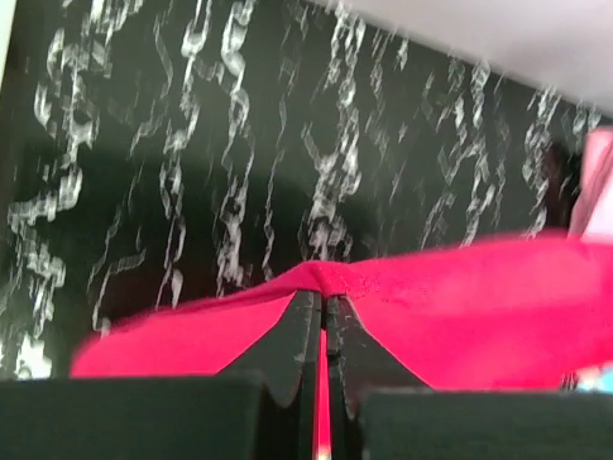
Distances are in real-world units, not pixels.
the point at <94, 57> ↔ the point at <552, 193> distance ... 631 millimetres
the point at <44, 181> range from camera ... 429 millimetres
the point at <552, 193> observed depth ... 720 millimetres
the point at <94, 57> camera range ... 455 millimetres
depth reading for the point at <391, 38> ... 609 millimetres
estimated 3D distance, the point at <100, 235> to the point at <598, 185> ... 664 millimetres
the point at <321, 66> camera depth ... 561 millimetres
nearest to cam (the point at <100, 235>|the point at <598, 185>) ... the point at <100, 235>
